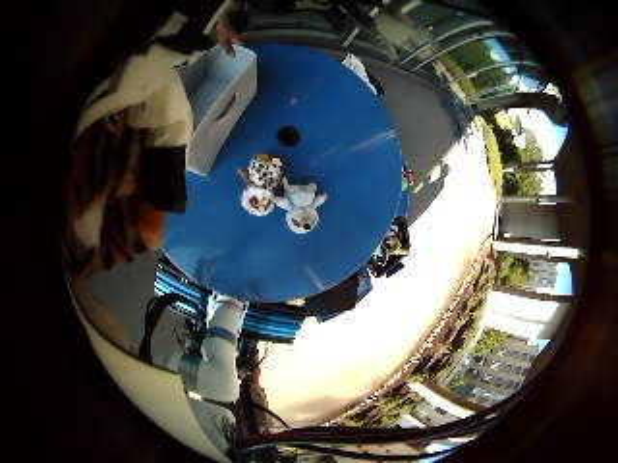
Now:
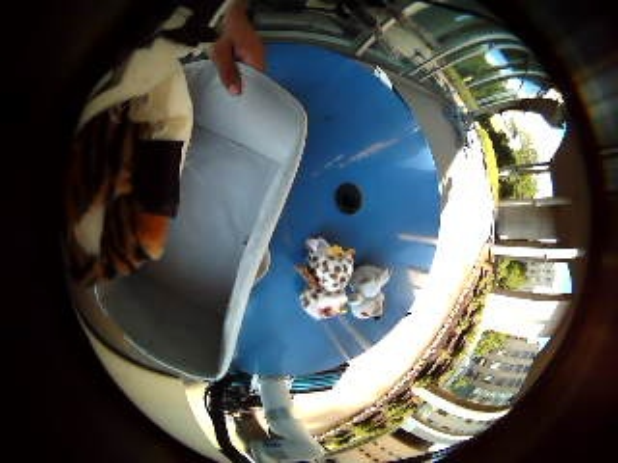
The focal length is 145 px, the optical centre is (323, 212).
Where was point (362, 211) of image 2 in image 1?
[299, 146]
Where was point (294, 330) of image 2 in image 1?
[239, 235]
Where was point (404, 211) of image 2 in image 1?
[348, 154]
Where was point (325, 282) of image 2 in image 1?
[253, 177]
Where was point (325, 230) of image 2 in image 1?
hidden
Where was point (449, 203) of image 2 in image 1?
[445, 188]
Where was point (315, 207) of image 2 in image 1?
[261, 140]
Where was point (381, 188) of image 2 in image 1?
[320, 132]
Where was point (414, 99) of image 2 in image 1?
[406, 87]
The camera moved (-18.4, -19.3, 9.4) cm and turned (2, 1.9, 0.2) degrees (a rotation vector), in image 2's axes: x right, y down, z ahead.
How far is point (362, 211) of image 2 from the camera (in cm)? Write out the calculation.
Match in image 1: (299, 146)
Lens distortion: small
Corrected for the turn = (299, 146) rotated by (-2, -1.9, -0.2) degrees = (294, 152)
Disparity in x = 294 - 362 = -68 px
Pixels from centre = 294 - 323 = -29 px
Depth = (focal length · move right - pixels from centre · move ahead) / disparity = (145 · (-18.4) - (-29) · 9.4) / (-68) = (-2668 - (-272.6)) / (-68) = -2395.4 / (-68) = 35.2 cm
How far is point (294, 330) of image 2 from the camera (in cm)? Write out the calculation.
Match in image 1: (239, 235)
Lens distortion: too large to triangulate
Depth by eye ≈ 27.3 cm
